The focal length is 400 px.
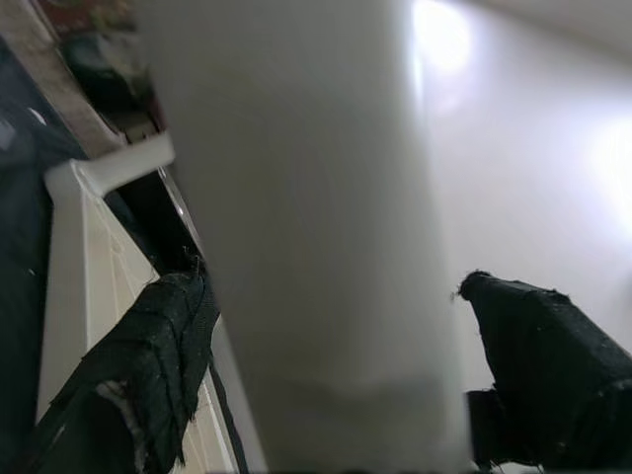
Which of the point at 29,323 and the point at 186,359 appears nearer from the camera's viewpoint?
the point at 186,359

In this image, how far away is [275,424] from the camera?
6.8 cm

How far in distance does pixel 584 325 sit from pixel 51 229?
460 mm

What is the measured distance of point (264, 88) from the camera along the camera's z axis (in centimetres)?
6.1

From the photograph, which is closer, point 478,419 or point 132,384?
point 132,384

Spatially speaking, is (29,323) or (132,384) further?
(29,323)

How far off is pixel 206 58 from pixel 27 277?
336mm

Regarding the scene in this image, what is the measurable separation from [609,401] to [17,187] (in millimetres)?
446

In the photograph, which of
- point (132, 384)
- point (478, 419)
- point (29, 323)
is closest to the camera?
point (132, 384)

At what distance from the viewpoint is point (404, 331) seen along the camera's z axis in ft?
0.206

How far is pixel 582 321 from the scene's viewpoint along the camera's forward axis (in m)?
0.068

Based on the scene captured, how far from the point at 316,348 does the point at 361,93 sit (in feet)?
0.127

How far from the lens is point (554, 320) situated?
6.9 centimetres

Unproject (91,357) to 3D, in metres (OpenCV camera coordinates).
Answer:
(-0.035, 0.018, 0.062)

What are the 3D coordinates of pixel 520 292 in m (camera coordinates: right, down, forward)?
(0.038, 0.010, 0.077)

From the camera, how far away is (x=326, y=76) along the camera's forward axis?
57 millimetres

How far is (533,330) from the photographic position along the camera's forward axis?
0.073 metres

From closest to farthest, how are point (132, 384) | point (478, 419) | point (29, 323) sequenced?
1. point (132, 384)
2. point (478, 419)
3. point (29, 323)

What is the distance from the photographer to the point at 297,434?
2.64 inches

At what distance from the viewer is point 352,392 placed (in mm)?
64

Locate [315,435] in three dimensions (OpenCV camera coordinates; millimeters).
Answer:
(-1, 32, 66)

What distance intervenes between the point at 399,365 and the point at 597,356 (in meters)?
0.030

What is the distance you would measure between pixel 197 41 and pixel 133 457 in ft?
0.217
